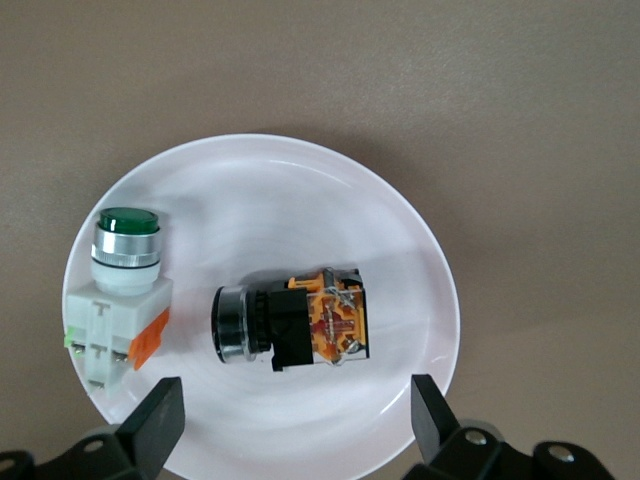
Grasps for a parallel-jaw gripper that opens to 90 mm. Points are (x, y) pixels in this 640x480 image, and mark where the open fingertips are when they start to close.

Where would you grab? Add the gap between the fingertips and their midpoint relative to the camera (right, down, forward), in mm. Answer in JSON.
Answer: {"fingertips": [[291, 246], [309, 369]], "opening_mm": 65, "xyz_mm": [-10, 34, 187]}

